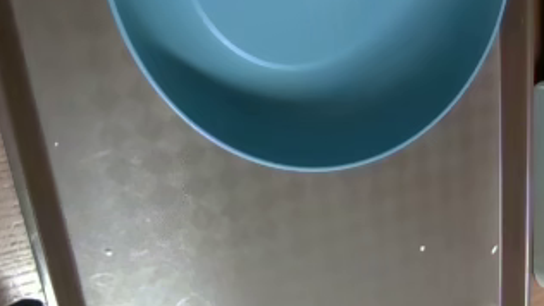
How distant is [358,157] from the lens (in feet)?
0.87

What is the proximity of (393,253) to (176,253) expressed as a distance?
5.48 inches

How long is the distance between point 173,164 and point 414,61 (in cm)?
13.8

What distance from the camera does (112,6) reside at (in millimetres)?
205

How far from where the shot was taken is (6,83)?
0.24m

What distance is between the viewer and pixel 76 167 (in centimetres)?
26.4

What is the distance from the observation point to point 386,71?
0.980ft

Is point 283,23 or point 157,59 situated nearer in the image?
point 157,59

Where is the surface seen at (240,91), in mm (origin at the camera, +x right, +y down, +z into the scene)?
(-15, -30, 278)

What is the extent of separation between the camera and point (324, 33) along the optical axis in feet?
0.96

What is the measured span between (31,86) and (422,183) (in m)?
0.23

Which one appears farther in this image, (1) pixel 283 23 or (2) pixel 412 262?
(2) pixel 412 262

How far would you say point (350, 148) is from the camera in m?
0.27

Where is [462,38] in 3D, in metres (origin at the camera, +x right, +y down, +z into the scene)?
(0.100, -0.060, 0.286)

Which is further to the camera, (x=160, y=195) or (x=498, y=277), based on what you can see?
(x=498, y=277)

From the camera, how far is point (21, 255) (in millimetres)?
265

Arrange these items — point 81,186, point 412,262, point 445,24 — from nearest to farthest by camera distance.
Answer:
1. point 81,186
2. point 445,24
3. point 412,262

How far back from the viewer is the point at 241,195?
30.1 centimetres

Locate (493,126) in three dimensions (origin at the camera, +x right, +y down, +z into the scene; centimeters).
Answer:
(14.6, -1.8, 36.1)

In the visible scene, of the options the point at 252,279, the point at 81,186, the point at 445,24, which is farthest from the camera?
the point at 252,279

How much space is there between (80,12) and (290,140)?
0.362 ft

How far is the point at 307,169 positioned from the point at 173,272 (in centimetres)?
9.7

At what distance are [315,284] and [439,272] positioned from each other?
0.310 ft
